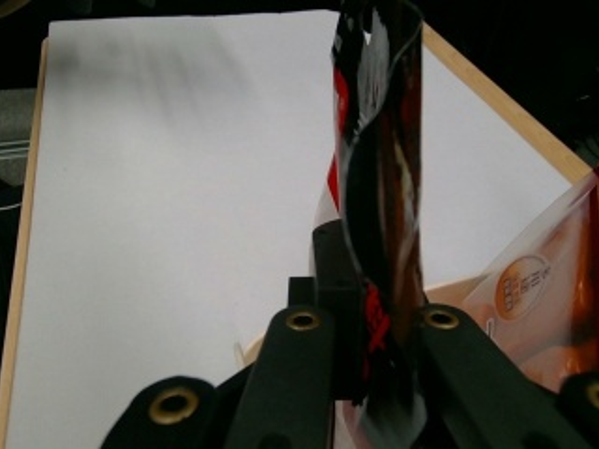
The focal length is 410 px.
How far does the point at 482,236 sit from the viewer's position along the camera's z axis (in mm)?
359

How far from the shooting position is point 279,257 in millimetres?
327

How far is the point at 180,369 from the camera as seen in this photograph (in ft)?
0.86

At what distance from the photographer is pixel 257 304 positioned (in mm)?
299

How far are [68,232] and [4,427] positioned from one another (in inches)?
5.71

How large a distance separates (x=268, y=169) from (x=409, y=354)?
1.101 ft

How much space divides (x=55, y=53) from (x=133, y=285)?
0.38m

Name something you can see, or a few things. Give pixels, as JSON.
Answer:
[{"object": "small dark red packet", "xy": [380, 169]}]

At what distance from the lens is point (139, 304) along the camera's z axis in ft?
0.96

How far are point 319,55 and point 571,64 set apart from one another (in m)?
1.31

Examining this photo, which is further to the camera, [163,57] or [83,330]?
[163,57]

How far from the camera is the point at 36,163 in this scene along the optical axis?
15.45 inches

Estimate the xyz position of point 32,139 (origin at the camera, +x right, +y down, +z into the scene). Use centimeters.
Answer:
(-27.1, -8.7, 42.1)

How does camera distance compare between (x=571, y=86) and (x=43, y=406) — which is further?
(x=571, y=86)

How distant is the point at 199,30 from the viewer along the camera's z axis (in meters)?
0.57

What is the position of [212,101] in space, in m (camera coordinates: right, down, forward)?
(-0.098, -0.139, 0.463)

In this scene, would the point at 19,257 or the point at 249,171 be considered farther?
the point at 249,171

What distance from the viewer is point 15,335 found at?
0.27 meters
